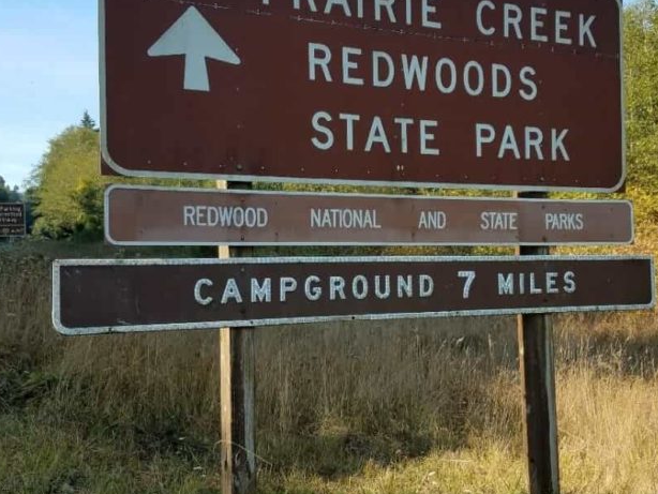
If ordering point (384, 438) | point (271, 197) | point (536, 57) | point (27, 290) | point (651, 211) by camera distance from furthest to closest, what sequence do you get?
point (651, 211)
point (27, 290)
point (384, 438)
point (536, 57)
point (271, 197)

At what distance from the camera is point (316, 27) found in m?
3.79

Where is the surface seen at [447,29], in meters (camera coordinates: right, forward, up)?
(0.64, 4.07, 1.17)

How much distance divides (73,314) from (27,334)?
365cm

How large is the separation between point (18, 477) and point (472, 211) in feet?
8.89

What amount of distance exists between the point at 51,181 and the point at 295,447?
64547mm

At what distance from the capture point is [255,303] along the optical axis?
11.5ft

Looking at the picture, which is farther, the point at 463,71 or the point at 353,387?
the point at 353,387

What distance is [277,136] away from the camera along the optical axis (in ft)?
12.0

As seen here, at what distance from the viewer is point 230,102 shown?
358cm

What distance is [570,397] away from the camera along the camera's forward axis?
5600mm

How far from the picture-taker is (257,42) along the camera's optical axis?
144 inches

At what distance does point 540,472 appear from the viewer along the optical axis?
13.3 feet

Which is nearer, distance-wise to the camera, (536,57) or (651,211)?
(536,57)

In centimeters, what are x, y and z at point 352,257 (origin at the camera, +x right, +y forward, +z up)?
(11, 372, -5)

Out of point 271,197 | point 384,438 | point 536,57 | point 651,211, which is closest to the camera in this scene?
point 271,197

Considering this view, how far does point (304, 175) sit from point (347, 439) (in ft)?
7.65

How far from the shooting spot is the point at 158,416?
5550mm

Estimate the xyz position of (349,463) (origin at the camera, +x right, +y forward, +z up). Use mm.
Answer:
(134, 4823, -1334)

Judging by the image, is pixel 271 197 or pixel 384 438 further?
pixel 384 438

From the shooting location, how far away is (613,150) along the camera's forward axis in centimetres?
447

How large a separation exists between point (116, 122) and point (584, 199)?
8.44 feet

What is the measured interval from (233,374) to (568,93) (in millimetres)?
2466
